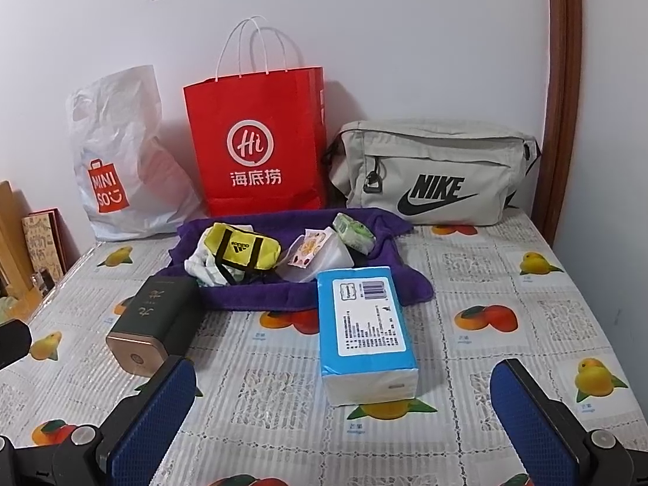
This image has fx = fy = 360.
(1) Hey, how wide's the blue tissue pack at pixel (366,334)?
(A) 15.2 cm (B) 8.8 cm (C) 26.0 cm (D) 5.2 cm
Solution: B
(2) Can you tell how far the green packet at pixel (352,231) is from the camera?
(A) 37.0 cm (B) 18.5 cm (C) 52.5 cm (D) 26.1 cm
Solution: C
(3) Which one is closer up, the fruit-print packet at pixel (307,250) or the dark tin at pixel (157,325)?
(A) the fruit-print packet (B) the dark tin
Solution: B
